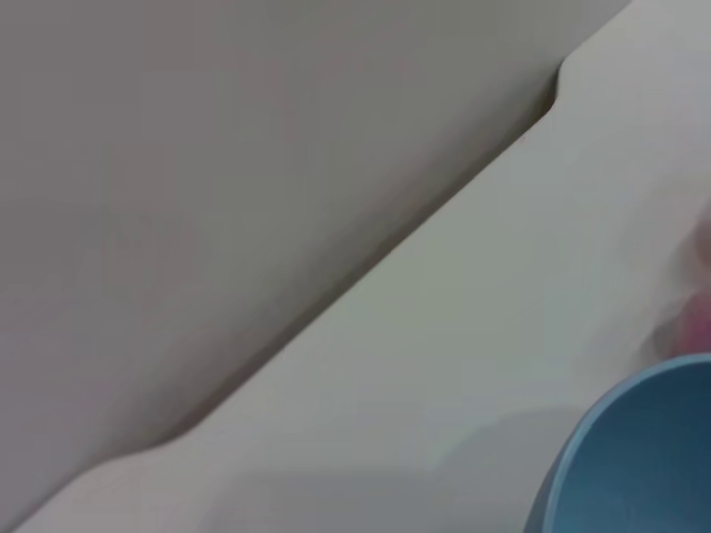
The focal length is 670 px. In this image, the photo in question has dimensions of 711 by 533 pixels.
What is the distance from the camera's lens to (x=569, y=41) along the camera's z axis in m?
0.47

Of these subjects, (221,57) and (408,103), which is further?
(408,103)

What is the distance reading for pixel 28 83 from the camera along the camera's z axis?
0.22 metres

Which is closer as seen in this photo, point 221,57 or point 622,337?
point 221,57

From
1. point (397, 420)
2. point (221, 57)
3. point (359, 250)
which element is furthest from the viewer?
point (359, 250)

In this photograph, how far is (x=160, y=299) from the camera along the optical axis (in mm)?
317

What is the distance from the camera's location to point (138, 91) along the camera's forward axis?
0.825ft

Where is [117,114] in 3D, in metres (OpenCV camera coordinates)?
(-0.085, -0.057, 0.250)

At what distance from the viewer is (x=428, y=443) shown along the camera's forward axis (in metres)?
0.32

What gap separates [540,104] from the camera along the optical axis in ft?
1.58

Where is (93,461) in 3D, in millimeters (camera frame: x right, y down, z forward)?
(-126, 95, 339)

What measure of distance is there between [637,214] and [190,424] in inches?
10.82

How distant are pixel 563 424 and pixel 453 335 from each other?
6.8 cm

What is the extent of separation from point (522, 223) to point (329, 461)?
17.5cm

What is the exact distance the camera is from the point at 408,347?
0.35 m

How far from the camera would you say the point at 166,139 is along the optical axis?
0.890ft

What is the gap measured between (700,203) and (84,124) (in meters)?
0.32

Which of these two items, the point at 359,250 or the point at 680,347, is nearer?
the point at 680,347

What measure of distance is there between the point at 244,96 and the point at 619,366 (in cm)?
21.5

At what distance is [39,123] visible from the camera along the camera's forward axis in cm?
23.2

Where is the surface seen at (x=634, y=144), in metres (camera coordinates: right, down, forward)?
(0.174, -0.076, 0.415)

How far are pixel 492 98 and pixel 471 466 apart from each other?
0.24m

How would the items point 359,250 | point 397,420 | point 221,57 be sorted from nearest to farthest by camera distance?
point 221,57 → point 397,420 → point 359,250
